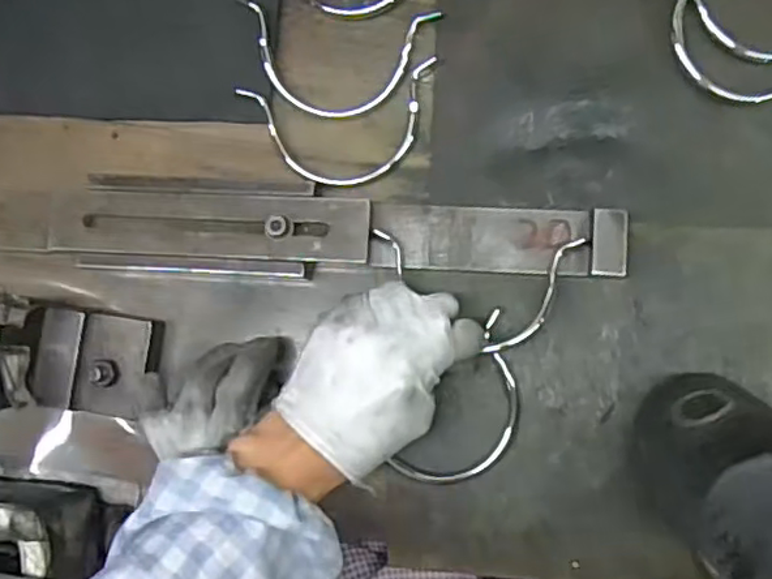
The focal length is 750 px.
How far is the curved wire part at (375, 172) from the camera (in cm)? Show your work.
Edge pixels: (234, 94), (437, 59)
Real span ≈ 12.9 cm
Span in pixels = √((437 − 234)² + (94 − 59)²) = 206 px
Depth = focal length × real span / span in pixels = 750 × 12.9 / 206 = 47.0 cm
